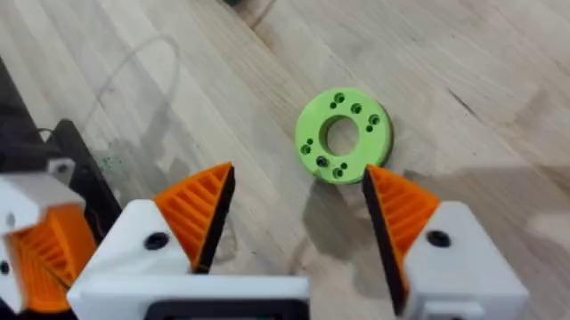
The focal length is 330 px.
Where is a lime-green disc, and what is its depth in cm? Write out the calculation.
Location: (341, 102)
Edges: (303, 162), (382, 108)
Apparent size = sqrt((382 - 303)^2 + (162 - 108)^2) = 96 px
True size ≈ 8.6 cm
Depth = focal length * true size / apparent size = 330 * 8.6 / 96 = 29.6 cm
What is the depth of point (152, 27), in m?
0.42
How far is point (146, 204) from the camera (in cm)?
16.6
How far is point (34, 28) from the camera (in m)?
0.54
